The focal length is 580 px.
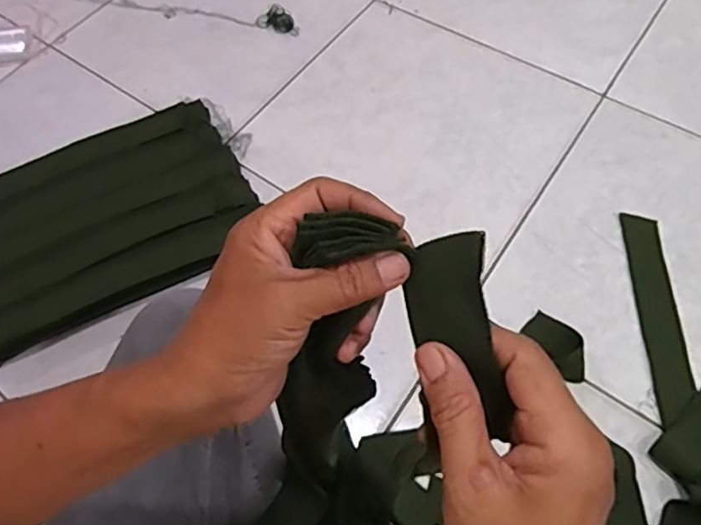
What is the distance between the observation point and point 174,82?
874 millimetres

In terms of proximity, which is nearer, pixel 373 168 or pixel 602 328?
pixel 602 328

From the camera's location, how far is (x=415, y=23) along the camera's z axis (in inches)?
36.30

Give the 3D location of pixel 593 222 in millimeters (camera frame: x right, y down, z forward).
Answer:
(302, -55, 751)

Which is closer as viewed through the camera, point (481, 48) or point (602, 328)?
point (602, 328)

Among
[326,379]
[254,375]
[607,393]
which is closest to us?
[254,375]

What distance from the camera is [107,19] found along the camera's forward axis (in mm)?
949

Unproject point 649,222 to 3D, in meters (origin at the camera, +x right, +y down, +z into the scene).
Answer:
(0.368, -0.055, 0.749)

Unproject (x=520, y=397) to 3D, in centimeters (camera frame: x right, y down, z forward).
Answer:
(6.7, 5.2, 25.0)

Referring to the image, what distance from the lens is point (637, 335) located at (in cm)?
69.0

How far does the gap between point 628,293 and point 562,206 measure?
0.423 feet

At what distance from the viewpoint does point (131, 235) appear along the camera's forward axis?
0.711 meters

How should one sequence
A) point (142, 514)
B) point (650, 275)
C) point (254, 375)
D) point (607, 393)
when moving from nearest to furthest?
point (254, 375), point (142, 514), point (607, 393), point (650, 275)

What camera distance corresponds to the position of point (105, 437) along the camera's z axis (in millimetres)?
285

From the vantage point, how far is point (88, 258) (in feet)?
2.295

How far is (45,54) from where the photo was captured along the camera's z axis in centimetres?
91.3

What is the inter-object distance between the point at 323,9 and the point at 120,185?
1.523 feet

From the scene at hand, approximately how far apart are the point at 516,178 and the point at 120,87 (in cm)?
61.2

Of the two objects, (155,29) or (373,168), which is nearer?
(373,168)

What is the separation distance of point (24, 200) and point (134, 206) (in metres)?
0.152

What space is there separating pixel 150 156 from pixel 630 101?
0.688 m

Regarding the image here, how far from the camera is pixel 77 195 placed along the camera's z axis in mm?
740

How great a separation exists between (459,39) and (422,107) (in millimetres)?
162
